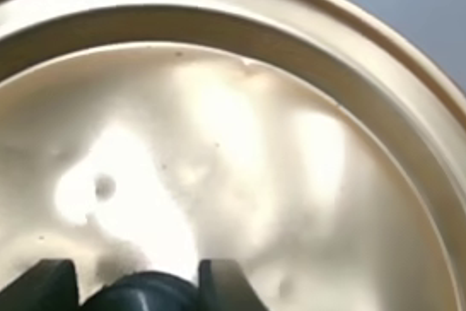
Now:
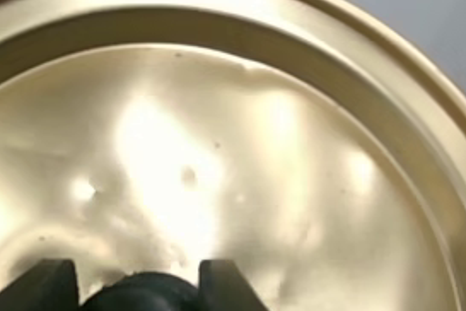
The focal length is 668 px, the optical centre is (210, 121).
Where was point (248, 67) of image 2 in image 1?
moved
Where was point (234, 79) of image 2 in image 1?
moved
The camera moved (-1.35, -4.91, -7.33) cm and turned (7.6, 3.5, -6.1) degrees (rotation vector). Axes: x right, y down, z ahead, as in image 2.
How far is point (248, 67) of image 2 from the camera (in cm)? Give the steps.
In image 1: it moved, so can't triangulate
Depth by eye ≈ 16.0 cm
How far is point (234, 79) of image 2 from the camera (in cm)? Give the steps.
In image 1: it moved, so can't triangulate
Depth by eye ≈ 15.9 cm
